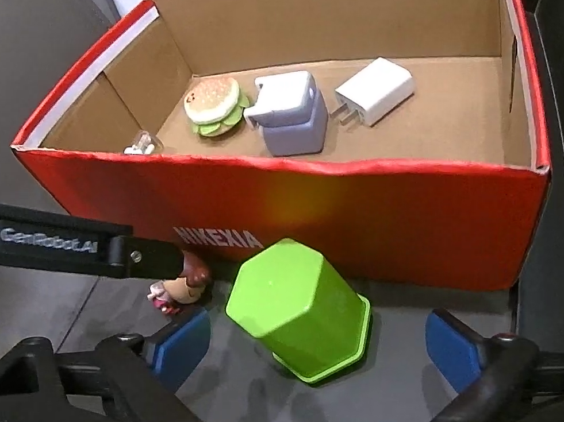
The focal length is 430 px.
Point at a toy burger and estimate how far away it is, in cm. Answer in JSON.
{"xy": [214, 107], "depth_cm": 30.6}
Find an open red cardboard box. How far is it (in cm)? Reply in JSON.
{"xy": [362, 223], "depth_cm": 17.0}
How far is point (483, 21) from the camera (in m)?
0.270
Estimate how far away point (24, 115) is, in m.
0.275
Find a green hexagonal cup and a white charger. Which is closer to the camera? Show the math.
Green hexagonal cup: at (298, 309), depth: about 16.3 cm
White charger: at (376, 91), depth: about 27.8 cm
Depths: 16.3 < 27.8
Closer: green hexagonal cup
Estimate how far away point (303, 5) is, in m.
0.303
